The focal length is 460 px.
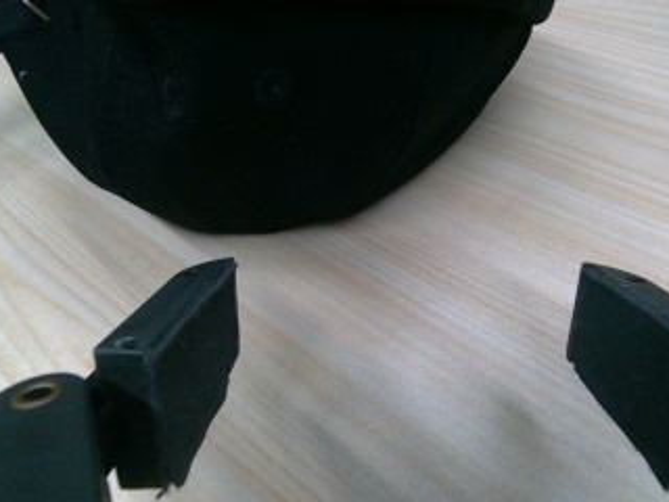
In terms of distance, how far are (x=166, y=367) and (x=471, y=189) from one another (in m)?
0.12

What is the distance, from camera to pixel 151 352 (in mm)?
63

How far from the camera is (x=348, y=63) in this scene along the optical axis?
4.04 inches

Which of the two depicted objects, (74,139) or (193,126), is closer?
(193,126)

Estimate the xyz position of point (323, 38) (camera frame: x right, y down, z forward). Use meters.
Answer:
(-0.002, -0.045, 0.097)

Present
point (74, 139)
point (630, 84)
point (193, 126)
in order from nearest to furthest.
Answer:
1. point (193, 126)
2. point (74, 139)
3. point (630, 84)

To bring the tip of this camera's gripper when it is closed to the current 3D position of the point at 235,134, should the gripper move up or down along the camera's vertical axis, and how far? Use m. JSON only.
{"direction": "up", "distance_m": 0.034}

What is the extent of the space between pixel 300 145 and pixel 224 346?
0.06m

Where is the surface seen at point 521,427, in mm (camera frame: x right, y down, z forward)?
(46, 44, 110)

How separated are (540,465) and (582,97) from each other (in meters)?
0.15

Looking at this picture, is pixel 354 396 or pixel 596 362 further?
pixel 354 396

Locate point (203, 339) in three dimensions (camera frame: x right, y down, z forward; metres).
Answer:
(-0.022, 0.015, 0.078)

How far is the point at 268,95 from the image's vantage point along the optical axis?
103 mm

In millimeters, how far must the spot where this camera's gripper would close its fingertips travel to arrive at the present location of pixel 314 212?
42

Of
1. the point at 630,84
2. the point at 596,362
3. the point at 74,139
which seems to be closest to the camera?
the point at 596,362

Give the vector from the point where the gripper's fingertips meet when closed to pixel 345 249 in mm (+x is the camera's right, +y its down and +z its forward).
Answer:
(-11, -7, 35)

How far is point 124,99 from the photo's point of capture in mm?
111

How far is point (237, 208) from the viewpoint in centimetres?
13.4

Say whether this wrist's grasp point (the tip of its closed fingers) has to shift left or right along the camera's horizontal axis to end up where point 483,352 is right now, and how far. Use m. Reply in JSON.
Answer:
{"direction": "right", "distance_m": 0.026}

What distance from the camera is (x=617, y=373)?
0.08 m

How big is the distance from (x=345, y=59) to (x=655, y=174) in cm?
12.7

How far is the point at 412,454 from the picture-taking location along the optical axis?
10.8 centimetres

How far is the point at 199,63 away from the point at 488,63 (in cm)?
8.3

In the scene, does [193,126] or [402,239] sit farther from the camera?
[402,239]

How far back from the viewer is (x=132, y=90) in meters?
0.11

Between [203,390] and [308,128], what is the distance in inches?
2.60

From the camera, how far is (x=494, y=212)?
0.497 ft
